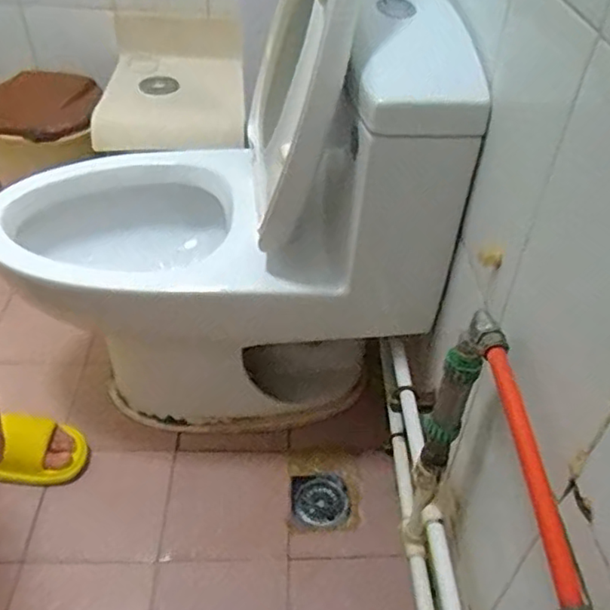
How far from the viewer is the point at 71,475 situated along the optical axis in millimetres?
1014

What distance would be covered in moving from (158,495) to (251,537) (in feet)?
0.578

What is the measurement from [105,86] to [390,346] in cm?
100.3

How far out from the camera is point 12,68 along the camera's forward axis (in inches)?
56.70

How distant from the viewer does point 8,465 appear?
98.4 cm

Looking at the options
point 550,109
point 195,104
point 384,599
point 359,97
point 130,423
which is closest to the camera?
point 550,109

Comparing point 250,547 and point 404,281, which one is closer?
point 404,281

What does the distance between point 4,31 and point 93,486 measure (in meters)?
1.052

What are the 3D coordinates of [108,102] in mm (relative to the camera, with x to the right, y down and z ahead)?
(-466, -481, 1484)

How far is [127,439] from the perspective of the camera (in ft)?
3.564

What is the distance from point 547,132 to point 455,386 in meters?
0.258

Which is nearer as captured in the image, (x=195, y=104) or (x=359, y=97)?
(x=359, y=97)

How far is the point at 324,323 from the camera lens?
2.964 ft

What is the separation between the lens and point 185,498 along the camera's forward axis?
39.47 inches

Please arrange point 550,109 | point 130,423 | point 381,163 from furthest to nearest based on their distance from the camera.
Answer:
point 130,423
point 381,163
point 550,109

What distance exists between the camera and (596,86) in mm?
444

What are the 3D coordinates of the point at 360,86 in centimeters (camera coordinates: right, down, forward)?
(6.4, -24.4, 68.8)

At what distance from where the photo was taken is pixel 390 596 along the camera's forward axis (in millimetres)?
871

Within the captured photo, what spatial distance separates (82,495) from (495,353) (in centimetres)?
77.8

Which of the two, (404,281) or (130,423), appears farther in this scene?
(130,423)

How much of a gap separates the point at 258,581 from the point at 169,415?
0.346 meters

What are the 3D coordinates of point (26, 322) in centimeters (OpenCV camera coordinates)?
(-52.0, 3.5, 114.5)

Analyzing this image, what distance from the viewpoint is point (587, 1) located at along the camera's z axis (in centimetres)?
44.6
